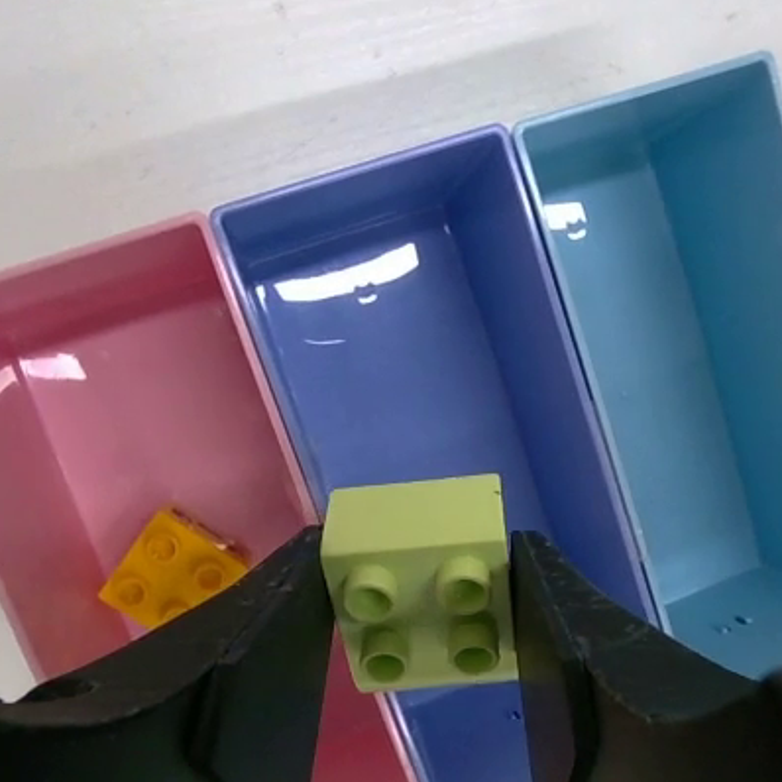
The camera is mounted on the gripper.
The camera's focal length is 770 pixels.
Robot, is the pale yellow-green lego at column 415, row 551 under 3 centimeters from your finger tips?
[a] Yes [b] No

[a]

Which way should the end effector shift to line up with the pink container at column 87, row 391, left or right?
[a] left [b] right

[a]

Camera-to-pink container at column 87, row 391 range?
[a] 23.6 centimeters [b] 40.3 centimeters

[a]

